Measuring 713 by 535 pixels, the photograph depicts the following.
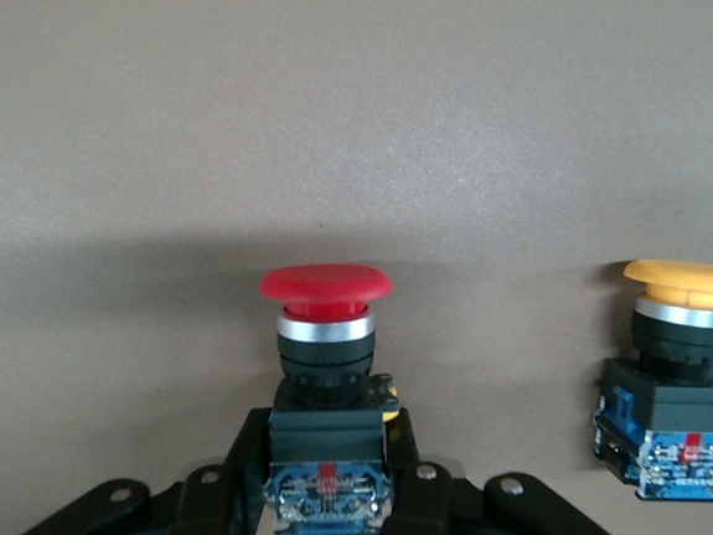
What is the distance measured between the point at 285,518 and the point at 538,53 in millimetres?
172

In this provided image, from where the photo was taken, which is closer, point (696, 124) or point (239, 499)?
point (239, 499)

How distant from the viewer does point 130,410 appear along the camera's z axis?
173 mm

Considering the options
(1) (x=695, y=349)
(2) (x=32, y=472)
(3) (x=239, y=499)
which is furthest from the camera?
(2) (x=32, y=472)

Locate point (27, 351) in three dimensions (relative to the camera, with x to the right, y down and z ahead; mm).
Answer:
(-116, 30, 170)

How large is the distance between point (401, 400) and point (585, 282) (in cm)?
8.1

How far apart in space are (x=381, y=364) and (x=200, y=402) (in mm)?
67

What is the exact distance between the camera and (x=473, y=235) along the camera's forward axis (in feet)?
0.564

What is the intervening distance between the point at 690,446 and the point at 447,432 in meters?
0.078

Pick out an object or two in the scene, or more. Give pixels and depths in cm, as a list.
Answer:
- button [325, 380]: 13.7 cm
- yellow cap [688, 278]: 15.1 cm

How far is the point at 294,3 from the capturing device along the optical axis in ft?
0.529

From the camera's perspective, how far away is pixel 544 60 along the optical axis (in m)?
0.167

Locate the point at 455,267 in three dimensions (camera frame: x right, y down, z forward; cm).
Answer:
(3.6, 0.0, 17.3)

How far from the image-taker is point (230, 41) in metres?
0.162

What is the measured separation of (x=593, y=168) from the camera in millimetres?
171

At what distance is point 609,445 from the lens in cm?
17.2

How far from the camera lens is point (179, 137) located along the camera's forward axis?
0.540ft

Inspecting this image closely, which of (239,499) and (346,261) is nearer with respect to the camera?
(239,499)
